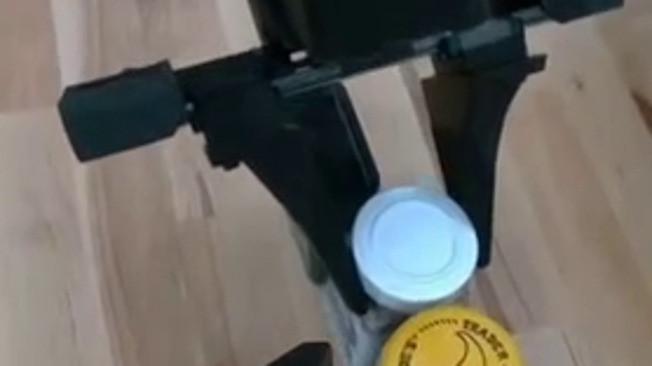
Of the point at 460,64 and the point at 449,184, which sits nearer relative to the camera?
the point at 460,64

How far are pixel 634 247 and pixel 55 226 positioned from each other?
0.293 metres

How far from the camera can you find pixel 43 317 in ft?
1.203

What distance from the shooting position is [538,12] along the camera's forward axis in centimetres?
25.3

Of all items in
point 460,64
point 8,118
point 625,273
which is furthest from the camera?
point 8,118

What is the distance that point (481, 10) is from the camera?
20.4 centimetres

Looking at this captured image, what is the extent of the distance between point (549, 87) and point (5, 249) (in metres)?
0.300

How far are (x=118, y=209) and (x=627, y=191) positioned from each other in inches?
10.55

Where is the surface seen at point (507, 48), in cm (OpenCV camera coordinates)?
(6.2, -4.5, 25.3)

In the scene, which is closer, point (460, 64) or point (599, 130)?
point (460, 64)

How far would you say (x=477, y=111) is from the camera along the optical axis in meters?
0.259

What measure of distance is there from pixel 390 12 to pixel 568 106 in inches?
10.47

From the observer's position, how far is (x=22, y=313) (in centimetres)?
36.8

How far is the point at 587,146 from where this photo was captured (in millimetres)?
420

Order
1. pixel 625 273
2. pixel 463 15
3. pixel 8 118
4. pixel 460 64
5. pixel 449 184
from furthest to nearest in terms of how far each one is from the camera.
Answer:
pixel 8 118 > pixel 625 273 > pixel 449 184 > pixel 460 64 > pixel 463 15

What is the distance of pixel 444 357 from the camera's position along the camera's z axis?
0.243 m

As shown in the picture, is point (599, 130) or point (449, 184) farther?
point (599, 130)

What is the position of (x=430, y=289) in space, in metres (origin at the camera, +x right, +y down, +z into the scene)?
(0.036, 0.037, 0.258)

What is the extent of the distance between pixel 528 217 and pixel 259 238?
0.141 m

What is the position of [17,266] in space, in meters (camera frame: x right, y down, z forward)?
(-0.141, 0.040, 0.380)

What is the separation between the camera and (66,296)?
0.372 meters

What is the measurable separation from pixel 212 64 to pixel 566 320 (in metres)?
0.220

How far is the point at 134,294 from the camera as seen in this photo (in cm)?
37.3
